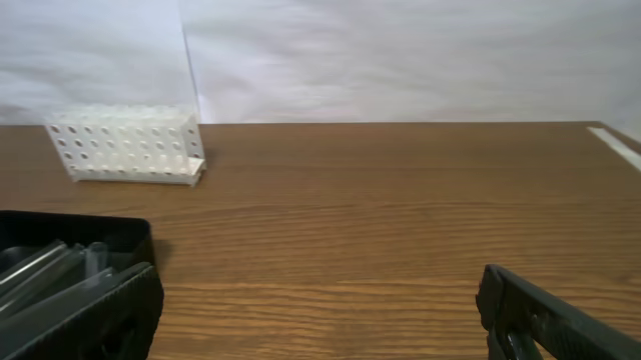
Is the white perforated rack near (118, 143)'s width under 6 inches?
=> yes
